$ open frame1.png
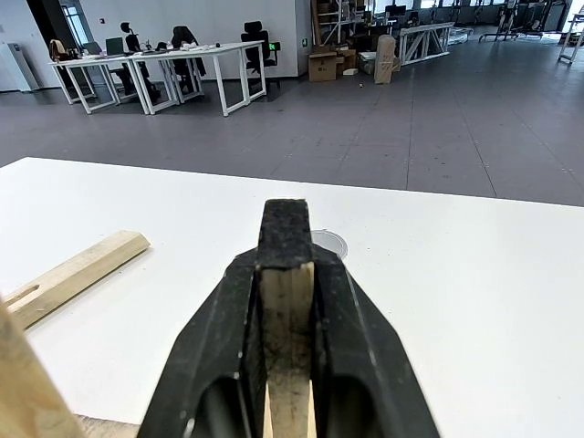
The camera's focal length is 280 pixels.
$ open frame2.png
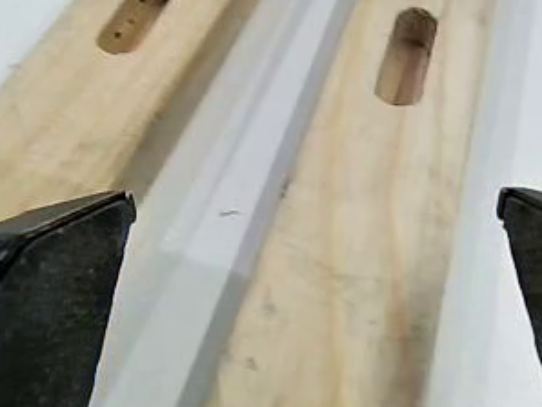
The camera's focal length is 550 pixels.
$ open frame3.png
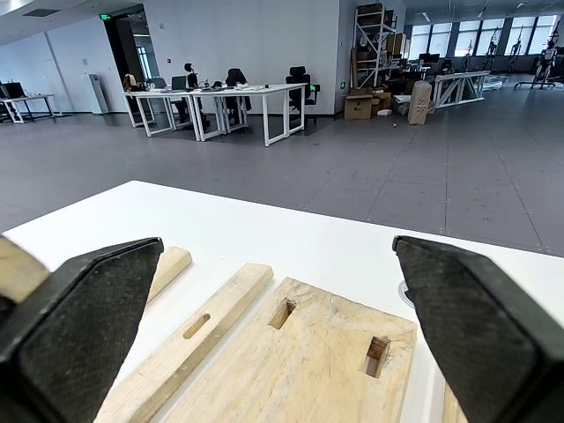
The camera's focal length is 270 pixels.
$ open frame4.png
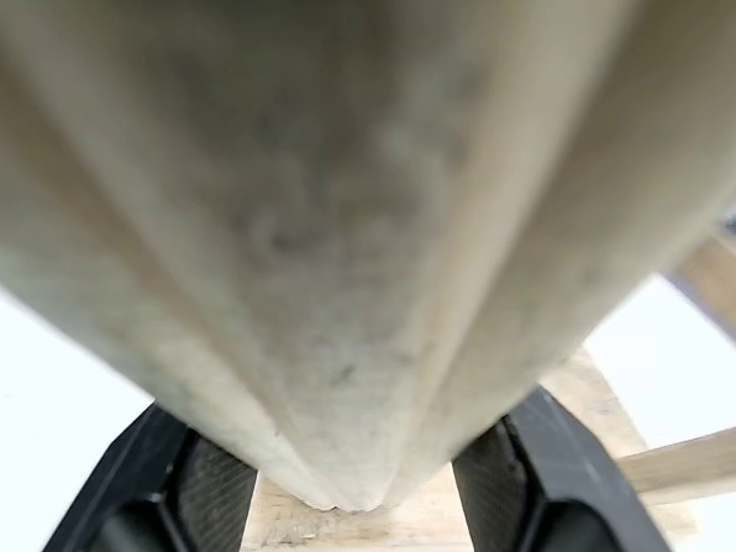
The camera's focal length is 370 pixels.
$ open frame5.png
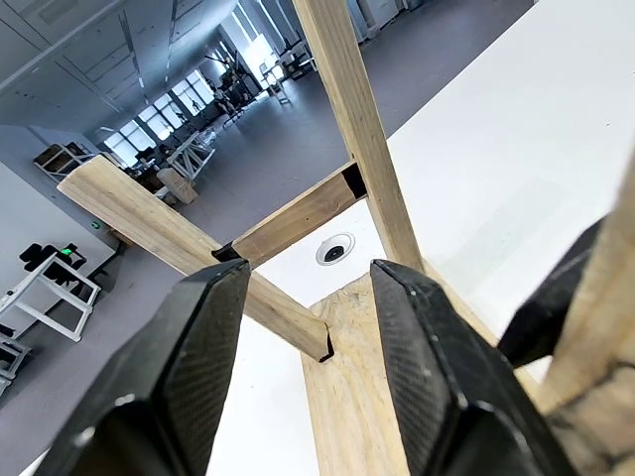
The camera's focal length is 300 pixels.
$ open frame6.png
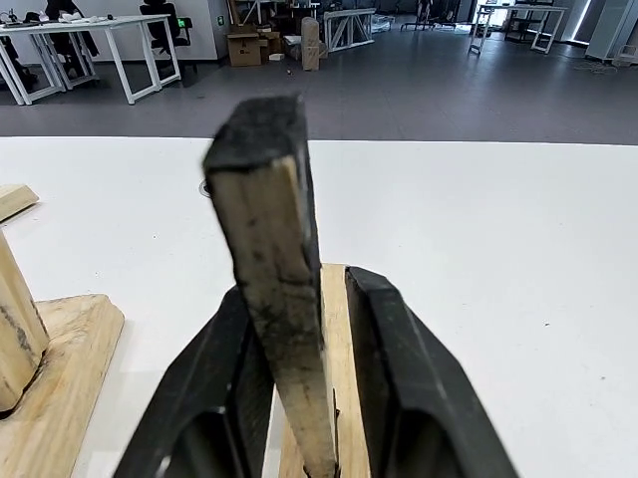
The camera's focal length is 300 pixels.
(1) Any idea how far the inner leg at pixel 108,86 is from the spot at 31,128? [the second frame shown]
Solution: Best guess: 18 mm.
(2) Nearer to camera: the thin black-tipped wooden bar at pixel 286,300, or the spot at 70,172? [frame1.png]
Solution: It's the thin black-tipped wooden bar at pixel 286,300.
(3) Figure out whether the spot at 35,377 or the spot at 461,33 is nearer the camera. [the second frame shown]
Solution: The spot at 35,377 is closer.
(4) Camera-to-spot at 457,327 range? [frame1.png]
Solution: 202 mm or so.
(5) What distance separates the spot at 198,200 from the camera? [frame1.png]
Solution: Estimated at 380 mm.
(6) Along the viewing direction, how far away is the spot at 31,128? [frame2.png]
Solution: Around 124 mm.
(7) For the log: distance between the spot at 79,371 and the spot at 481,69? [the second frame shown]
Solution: That's roughly 107 mm.
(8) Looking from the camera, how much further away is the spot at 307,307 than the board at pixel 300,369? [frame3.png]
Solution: Just about 53 mm.
